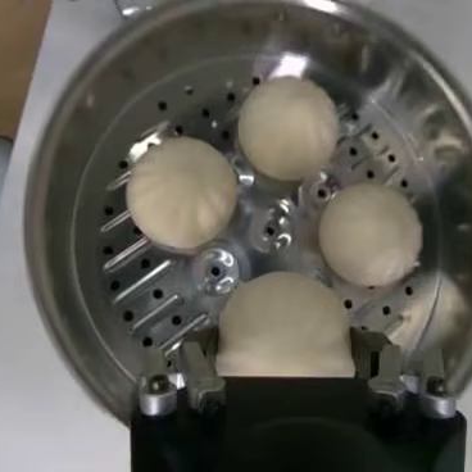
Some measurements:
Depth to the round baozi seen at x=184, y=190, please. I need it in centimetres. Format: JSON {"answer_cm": 26.2}
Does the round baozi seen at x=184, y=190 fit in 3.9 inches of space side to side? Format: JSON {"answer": true}
